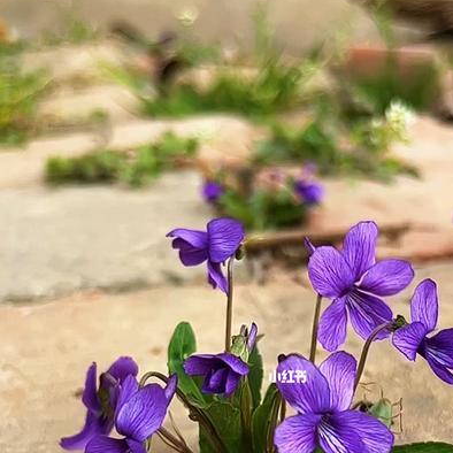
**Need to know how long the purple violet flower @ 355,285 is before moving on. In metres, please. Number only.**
0.023

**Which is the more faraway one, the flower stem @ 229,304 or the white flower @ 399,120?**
white flower

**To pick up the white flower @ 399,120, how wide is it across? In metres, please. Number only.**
0.015

